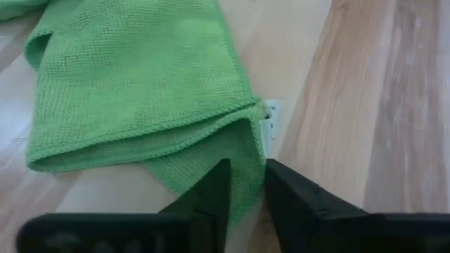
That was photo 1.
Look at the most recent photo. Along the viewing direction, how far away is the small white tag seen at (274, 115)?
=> 4.9 inches
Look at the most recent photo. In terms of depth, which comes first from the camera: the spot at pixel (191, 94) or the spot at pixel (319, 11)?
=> The spot at pixel (191, 94)
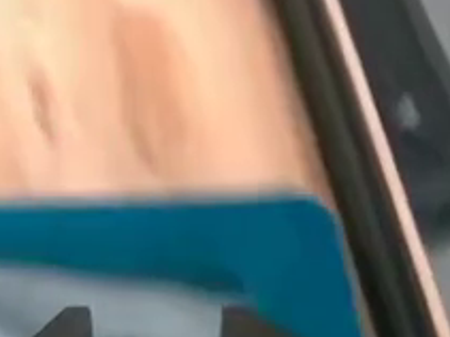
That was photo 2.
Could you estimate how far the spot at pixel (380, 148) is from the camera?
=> 15.4 inches
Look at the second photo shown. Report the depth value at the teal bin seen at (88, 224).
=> 10.3 inches
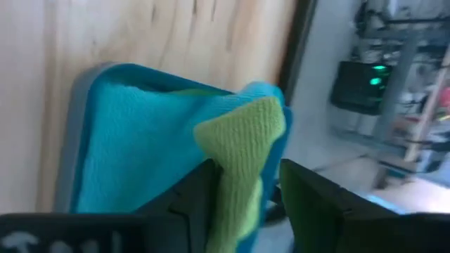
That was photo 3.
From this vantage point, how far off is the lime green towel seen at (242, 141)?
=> 3.7 inches
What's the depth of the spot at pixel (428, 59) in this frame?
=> 89.0 inches
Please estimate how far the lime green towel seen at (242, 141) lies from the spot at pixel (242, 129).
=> 0.2 inches
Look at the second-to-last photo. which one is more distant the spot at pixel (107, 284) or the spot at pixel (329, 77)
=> The spot at pixel (329, 77)
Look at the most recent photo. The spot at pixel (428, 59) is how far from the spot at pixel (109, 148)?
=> 121.0 inches
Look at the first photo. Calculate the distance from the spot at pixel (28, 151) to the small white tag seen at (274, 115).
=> 4.8 inches
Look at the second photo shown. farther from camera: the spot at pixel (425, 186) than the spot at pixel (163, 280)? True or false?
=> True
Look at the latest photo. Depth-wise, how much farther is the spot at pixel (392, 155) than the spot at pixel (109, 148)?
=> 92.5 inches
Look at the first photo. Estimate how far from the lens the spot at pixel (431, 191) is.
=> 4.2 inches
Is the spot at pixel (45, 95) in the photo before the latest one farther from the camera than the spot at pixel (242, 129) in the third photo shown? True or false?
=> True
